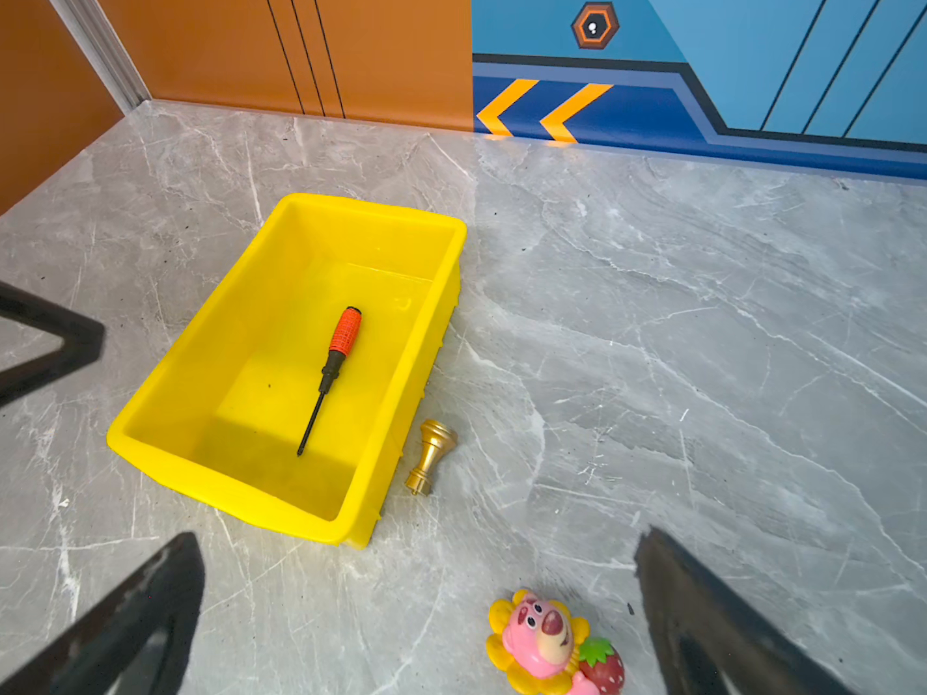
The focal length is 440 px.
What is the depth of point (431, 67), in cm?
56.0
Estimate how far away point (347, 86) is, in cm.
62.9
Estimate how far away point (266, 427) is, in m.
0.35
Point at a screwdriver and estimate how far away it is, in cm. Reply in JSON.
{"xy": [349, 322], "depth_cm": 38.5}
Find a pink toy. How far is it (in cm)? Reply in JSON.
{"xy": [558, 664], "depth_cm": 21.9}
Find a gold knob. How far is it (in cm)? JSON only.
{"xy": [436, 436], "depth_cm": 30.8}
